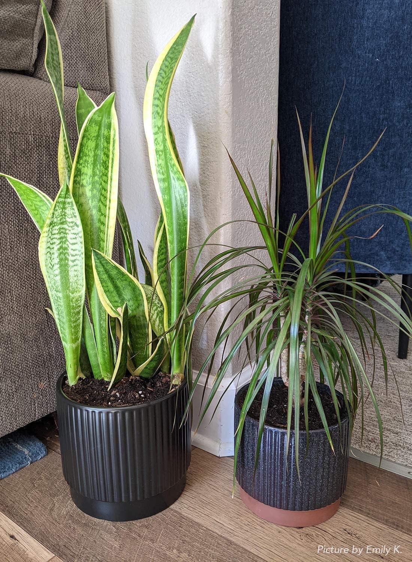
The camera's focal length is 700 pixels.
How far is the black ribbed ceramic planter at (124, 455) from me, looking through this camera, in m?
about 0.961 meters

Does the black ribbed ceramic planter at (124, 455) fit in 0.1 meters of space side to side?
no

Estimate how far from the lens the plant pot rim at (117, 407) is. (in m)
about 0.952 meters

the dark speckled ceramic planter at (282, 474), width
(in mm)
about 172 millimeters

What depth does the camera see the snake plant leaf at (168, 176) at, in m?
about 0.959 meters

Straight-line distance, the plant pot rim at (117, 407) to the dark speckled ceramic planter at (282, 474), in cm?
about 23.9 centimeters

